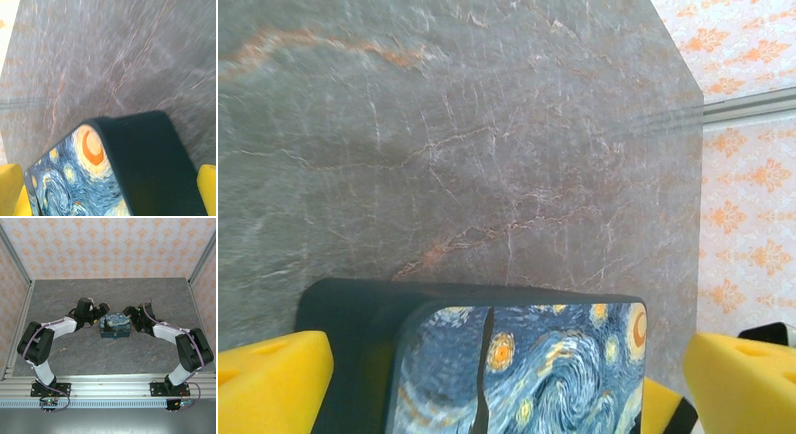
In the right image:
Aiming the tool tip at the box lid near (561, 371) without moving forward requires 0.8 in right and 1.7 in down.
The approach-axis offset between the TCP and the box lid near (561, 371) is 1.2 in.
